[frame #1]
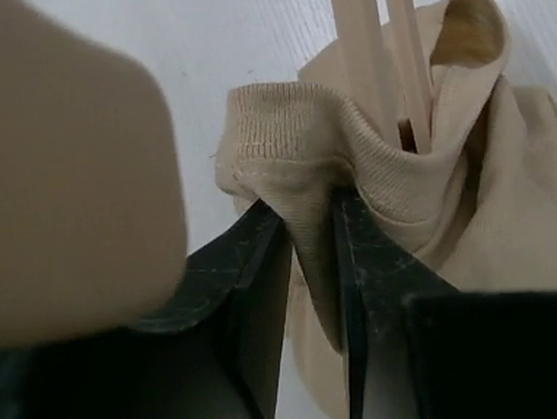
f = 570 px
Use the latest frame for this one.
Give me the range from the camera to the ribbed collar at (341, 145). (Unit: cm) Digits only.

13.2

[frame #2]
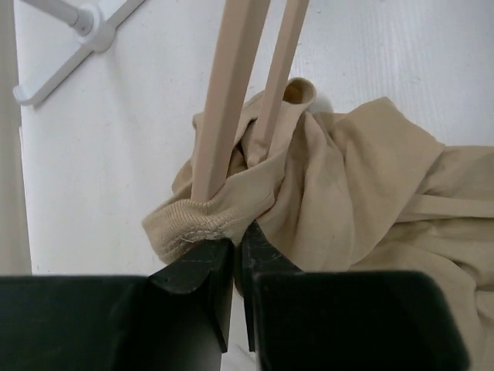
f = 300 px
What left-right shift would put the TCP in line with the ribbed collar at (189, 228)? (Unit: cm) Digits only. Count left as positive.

+1.6

